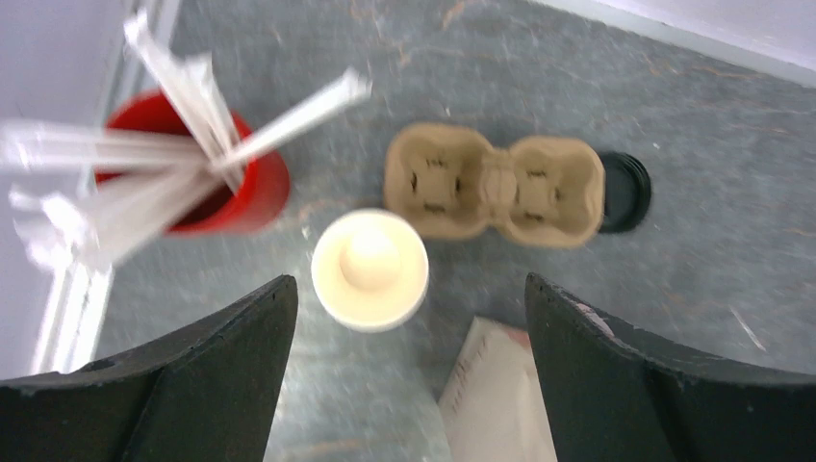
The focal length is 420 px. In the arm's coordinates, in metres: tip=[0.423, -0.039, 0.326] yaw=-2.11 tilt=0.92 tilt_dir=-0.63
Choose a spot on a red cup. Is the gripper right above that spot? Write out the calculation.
Red cup: at (242, 212)
Spot straight below the gripper: (387, 263)
Error right in the picture ≈ -0.110 m
Error up in the picture ≈ 0.040 m
Picture right, in the arm's axes = (cos(yaw), sin(yaw)) = (cos(-2.11), sin(-2.11)) = (-0.513, -0.858)
Picture up, in the arm's axes = (-sin(yaw), cos(yaw)) = (0.858, -0.513)
Move = error right × picture right + error up × picture up = -0.110 × (-0.513, -0.858) + 0.040 × (0.858, -0.513) = (0.091, 0.074) m
New position = tip + move = (0.423, -0.039) + (0.091, 0.074) = (0.514, 0.035) m
Distance to move = √(0.091² + 0.074²) = 0.117 m
Lined up (within 0.02 m)? 0.117 ≥ 0.02, so no
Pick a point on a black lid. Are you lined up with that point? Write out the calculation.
Black lid: at (627, 199)
Spot straight below the gripper: (387, 263)
Error right in the picture ≈ 0.279 m
Error up in the picture ≈ 0.063 m
Picture right, in the arm's axes = (cos(yaw), sin(yaw)) = (cos(-2.11), sin(-2.11)) = (-0.513, -0.858)
Picture up, in the arm's axes = (-sin(yaw), cos(yaw)) = (0.858, -0.513)
Move = error right × picture right + error up × picture up = 0.279 × (-0.513, -0.858) + 0.063 × (0.858, -0.513) = (-0.089, -0.272) m
New position = tip + move = (0.423, -0.039) + (-0.089, -0.272) = (0.334, -0.311) m
Distance to move = √((-0.089)² + (-0.272)²) = 0.286 m
Lined up (within 0.02 m)? 0.286 ≥ 0.02, so no
